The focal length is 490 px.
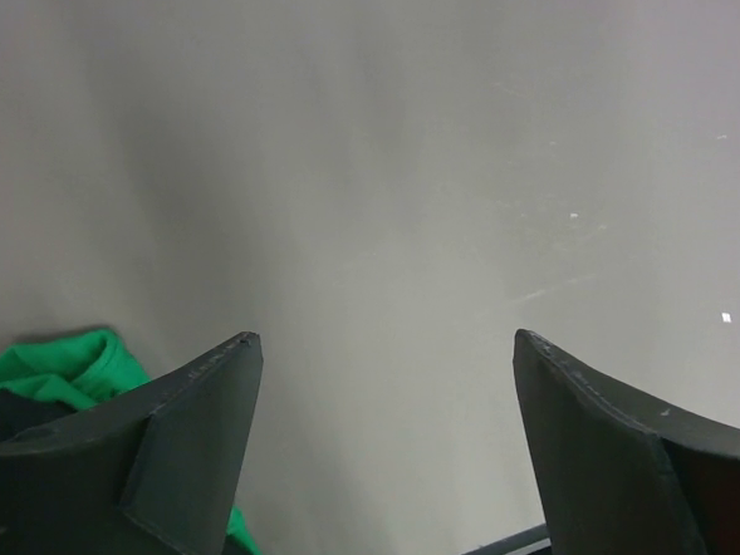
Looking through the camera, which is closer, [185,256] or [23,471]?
[23,471]

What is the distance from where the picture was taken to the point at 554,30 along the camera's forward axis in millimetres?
254

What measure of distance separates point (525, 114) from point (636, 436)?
0.749ft

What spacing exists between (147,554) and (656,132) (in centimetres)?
31.2

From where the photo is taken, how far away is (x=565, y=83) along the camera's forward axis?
0.264 metres

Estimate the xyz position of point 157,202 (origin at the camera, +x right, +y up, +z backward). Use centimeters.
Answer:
(-10.9, 3.8, -25.5)

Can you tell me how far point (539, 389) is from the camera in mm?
121

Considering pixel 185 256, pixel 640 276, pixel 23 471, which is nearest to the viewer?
pixel 23 471

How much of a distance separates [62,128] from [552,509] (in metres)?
0.261

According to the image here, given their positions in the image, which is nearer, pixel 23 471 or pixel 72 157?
pixel 23 471

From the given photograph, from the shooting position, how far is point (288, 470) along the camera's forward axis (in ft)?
1.037

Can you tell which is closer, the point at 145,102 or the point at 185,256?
the point at 145,102

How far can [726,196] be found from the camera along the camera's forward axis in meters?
0.298

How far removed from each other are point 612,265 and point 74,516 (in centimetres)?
30.8

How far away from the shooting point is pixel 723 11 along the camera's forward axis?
0.263 meters

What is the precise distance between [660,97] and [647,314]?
13.6 centimetres

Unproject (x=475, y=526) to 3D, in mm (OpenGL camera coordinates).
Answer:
(77, -182, -353)

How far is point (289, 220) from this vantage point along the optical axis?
0.267 m

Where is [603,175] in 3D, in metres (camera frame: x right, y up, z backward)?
(0.137, 0.060, -0.283)

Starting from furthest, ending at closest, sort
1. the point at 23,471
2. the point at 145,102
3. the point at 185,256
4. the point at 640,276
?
the point at 640,276
the point at 185,256
the point at 145,102
the point at 23,471

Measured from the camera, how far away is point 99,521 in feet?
0.224

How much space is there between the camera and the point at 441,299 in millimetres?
294

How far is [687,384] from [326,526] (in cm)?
27.3
